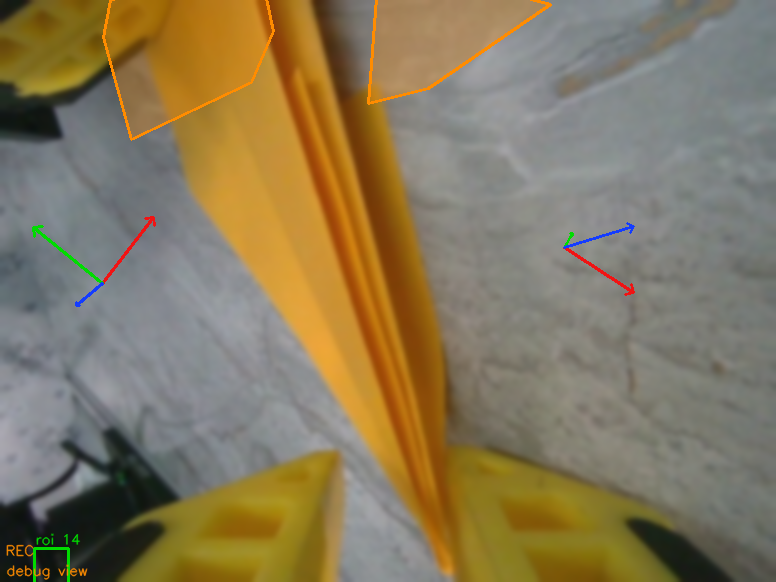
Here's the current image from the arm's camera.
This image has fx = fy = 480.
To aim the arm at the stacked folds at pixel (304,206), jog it 0.8 inches left and 1.7 inches up.
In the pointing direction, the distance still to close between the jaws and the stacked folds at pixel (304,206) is 1.3 inches.
